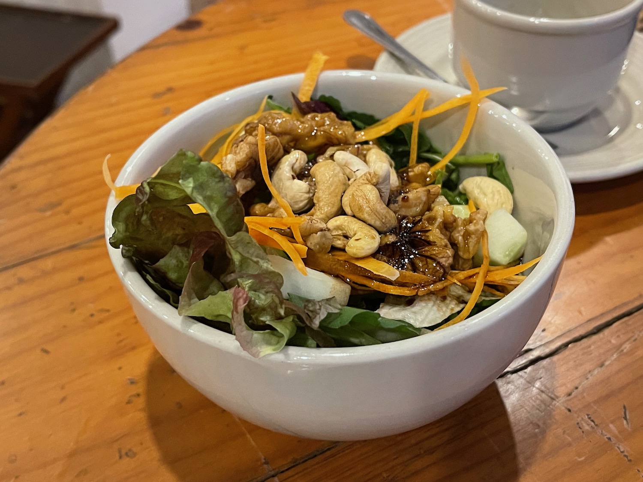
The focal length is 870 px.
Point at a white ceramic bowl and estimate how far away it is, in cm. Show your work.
Position in the image: (362, 369)
Opposite edges: (169, 360), (571, 199)
Size in the image = √((571 - 169)² + (360 - 199)²) = 433 px
Actual size ≈ 13.5 cm
Depth = focal length · actual size / size in the image = 870 · 13.5 / 433 = 27.1 cm
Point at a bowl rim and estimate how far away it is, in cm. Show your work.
Position in the image: (349, 352)
Opposite edges: (111, 259), (571, 227)
Size in the image = √((571 - 111)² + (259 - 227)²) = 461 px
Actual size ≈ 14.4 cm
Depth = focal length · actual size / size in the image = 870 · 14.4 / 461 = 27.2 cm
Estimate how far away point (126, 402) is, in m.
0.325
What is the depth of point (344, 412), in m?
0.265
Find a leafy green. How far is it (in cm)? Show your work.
Position in the image: (199, 246)
Opposite edges: (142, 183), (283, 341)
Size in the image = √((283 - 142)² + (341 - 183)²) = 212 px
Actual size ≈ 6.9 cm
Depth = focal length · actual size / size in the image = 870 · 6.9 / 212 = 28.3 cm
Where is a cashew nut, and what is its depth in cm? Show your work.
Position in the image: (328, 190)
Opposite edges: (325, 222), (330, 160)
Size in the image = √((330 - 325)² + (222 - 160)²) = 62 px
Actual size ≈ 2.3 cm
Depth = focal length · actual size / size in the image = 870 · 2.3 / 62 = 32.3 cm
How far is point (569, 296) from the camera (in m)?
0.359
